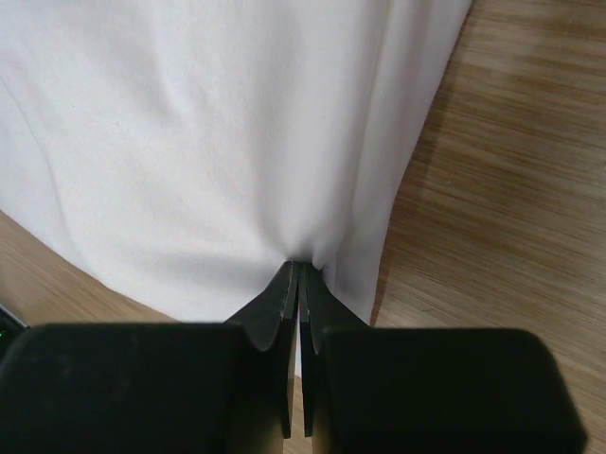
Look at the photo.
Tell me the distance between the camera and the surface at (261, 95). The camera is 0.130 metres from the surface at (261, 95).
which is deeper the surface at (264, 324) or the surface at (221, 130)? It's the surface at (221, 130).
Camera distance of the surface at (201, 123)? 0.149 metres or so.
